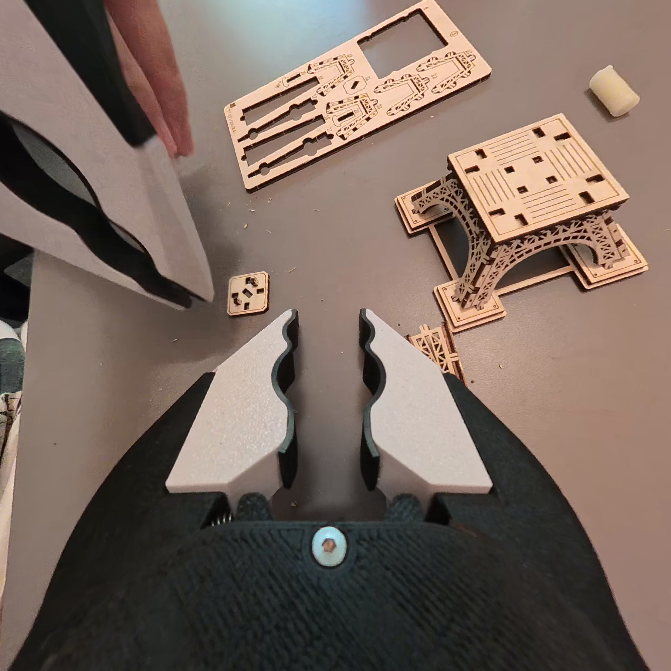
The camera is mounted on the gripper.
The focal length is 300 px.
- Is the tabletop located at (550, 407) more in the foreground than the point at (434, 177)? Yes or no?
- yes
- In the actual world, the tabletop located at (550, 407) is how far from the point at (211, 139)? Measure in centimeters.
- 27.5 cm
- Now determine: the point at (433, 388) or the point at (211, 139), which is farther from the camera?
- the point at (211, 139)
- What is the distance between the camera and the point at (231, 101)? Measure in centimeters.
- 23.4 cm
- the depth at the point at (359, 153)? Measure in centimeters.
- 18.9 cm
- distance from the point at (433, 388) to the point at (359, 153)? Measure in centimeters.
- 16.6 cm
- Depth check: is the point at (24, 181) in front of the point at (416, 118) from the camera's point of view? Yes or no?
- yes
